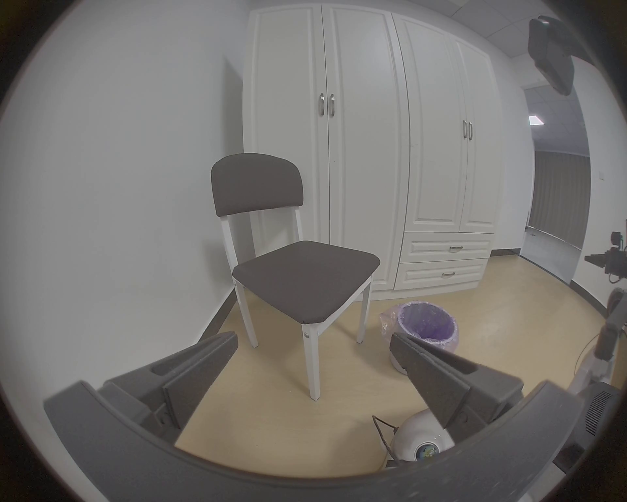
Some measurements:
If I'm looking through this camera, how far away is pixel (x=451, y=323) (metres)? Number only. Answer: 0.488
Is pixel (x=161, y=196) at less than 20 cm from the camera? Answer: No
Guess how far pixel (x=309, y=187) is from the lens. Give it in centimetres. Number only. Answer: 76.0
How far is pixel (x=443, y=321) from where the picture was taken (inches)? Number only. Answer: 20.8
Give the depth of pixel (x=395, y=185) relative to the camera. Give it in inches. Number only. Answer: 29.4
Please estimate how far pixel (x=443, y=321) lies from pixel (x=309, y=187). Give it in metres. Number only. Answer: 0.808
